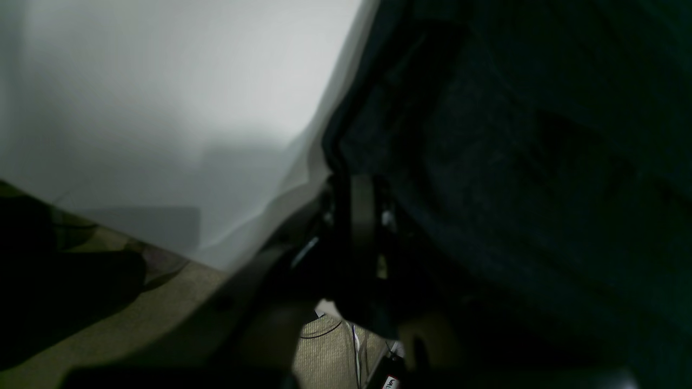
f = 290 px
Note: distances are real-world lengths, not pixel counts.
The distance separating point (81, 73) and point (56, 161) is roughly 3.8 cm.
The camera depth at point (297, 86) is 12.3 cm.
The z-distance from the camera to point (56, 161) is 12.1 cm.
